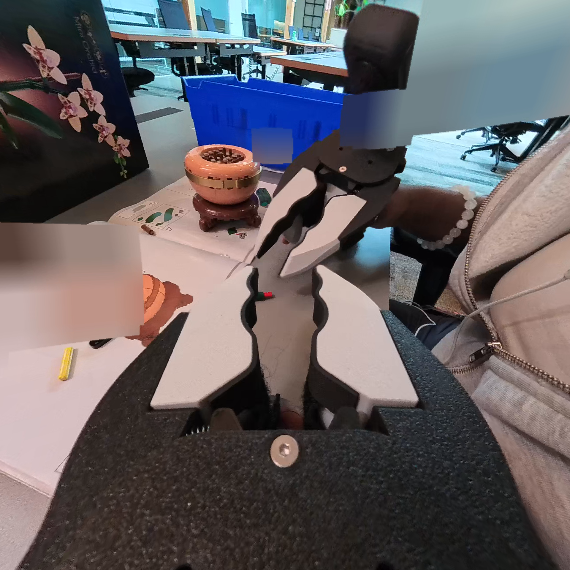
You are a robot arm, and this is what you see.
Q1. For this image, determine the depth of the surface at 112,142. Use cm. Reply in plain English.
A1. Along the camera's viewing axis, the surface at 112,142 is 31.0 centimetres out.

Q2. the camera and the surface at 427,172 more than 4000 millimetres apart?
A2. No

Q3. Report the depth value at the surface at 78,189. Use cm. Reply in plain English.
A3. The surface at 78,189 has a depth from the camera of 28.7 centimetres.

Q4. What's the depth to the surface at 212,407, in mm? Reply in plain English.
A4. The distance from the camera to the surface at 212,407 is 64 millimetres.

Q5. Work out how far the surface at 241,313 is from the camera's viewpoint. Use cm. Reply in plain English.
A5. From the viewpoint of this photo, the surface at 241,313 is 9.3 centimetres away.

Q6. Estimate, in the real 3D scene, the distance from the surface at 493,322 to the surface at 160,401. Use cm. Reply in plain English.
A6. The actual distance between the surface at 493,322 and the surface at 160,401 is close to 21.2 centimetres.

